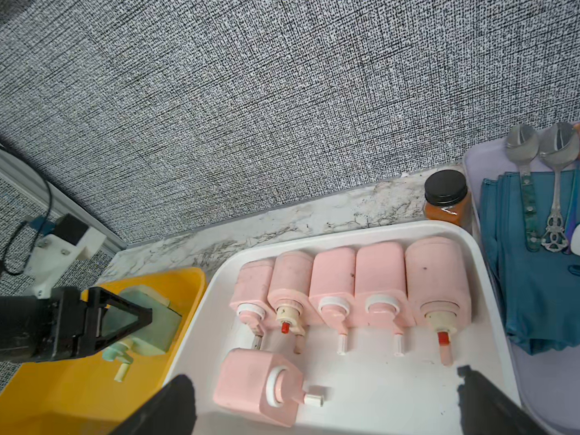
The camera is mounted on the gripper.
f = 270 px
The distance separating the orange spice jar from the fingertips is twenty-five centimetres.
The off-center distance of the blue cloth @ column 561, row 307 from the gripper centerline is twenty-one centimetres right.
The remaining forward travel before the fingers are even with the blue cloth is thirteen centimetres.
